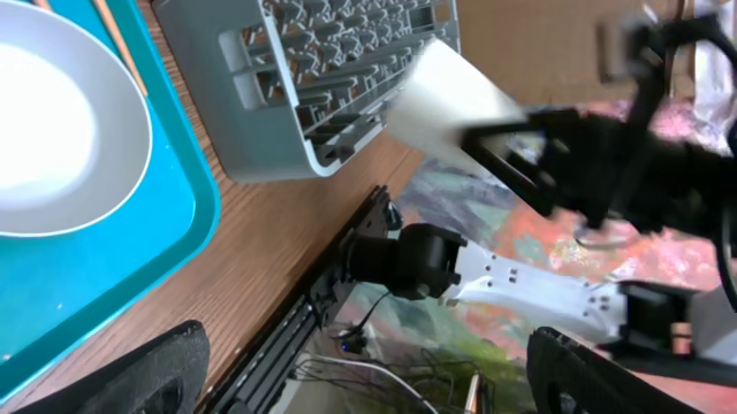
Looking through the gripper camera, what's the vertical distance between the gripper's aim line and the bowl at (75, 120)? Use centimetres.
up 1.7
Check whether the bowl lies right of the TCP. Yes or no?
No
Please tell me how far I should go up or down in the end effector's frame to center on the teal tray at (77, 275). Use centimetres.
down 8.1
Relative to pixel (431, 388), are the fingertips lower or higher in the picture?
Higher
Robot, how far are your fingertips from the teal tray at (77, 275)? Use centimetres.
25.4
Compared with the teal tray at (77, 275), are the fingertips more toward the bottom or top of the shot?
Bottom
